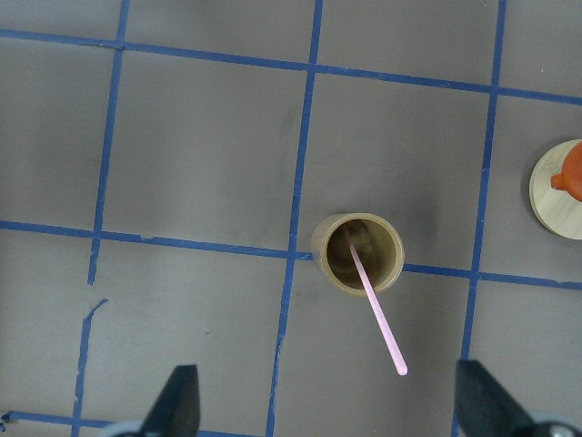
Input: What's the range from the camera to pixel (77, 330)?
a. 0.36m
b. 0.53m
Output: b
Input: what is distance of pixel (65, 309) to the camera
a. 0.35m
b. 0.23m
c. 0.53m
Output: c
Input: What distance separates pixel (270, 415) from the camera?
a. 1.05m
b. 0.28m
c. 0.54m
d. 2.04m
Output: c
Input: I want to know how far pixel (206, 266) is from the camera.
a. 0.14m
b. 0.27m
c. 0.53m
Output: c
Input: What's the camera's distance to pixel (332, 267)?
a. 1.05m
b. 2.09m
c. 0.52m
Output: c
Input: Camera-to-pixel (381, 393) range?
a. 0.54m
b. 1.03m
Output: a
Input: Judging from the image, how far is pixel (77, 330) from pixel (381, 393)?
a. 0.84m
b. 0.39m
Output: b
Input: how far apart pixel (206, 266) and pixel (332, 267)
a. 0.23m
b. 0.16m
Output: b
